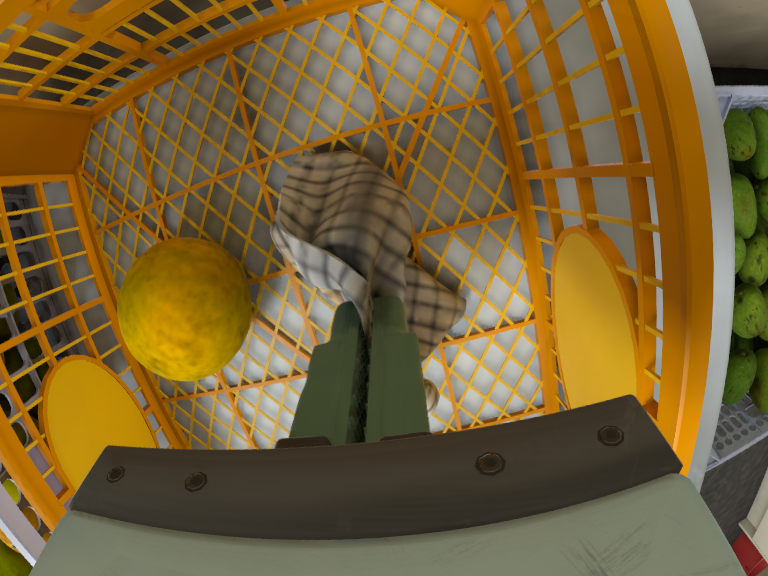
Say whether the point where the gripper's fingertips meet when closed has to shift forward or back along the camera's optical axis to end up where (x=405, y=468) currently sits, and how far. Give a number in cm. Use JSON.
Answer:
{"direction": "back", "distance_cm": 9.5}

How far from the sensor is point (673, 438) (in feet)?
0.31

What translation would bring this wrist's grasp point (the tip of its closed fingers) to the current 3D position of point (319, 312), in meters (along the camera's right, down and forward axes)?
(-0.032, 0.001, 0.065)

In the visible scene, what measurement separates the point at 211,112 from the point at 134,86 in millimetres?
54

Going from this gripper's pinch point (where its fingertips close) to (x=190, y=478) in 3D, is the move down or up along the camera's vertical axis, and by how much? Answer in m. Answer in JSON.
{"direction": "down", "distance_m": 0.021}

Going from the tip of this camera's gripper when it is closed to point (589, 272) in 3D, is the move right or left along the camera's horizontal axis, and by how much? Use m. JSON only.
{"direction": "right", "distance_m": 0.084}

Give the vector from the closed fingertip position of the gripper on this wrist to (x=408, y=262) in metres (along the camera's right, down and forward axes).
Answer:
(0.016, -0.025, 0.036)

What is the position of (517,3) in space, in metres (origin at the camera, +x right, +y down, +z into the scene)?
(0.072, -0.154, 0.165)

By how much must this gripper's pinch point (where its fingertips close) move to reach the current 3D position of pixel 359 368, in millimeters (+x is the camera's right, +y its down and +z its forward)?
(-3, 12, -36)

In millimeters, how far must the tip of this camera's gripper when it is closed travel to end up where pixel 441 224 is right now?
72

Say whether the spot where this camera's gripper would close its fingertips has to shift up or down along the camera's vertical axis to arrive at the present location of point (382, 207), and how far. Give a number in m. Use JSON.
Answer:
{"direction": "up", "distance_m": 0.043}

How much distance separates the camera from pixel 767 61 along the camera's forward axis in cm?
61.1

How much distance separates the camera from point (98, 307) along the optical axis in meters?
0.22

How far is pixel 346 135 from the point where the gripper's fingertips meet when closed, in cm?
9.6

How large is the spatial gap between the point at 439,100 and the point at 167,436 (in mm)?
273

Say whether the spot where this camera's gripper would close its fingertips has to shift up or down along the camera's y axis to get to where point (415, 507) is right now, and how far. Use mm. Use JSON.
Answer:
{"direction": "down", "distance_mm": 19}

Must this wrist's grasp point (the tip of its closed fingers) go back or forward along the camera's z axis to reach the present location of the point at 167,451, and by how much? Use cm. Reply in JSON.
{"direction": "back", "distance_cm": 8.6}

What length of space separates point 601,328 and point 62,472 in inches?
10.49

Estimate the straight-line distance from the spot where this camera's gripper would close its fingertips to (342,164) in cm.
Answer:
7.4

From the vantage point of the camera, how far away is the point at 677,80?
0.07 m
